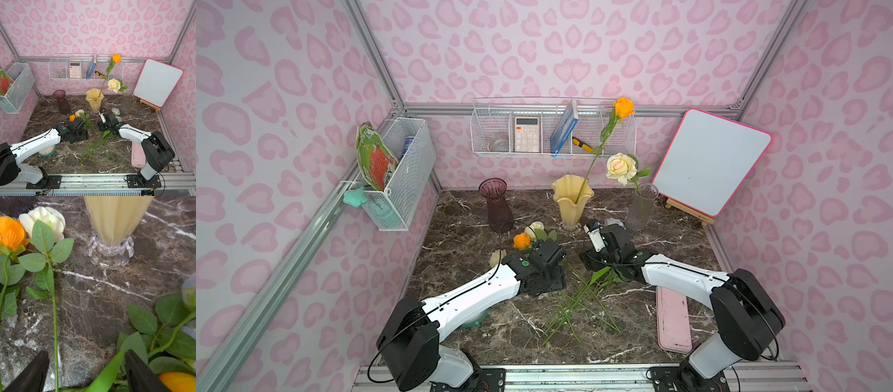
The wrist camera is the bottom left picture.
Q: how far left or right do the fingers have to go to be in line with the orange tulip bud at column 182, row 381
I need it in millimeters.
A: From here, 106 millimeters right.
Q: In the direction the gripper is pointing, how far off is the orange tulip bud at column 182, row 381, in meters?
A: Something like 0.006 meters.
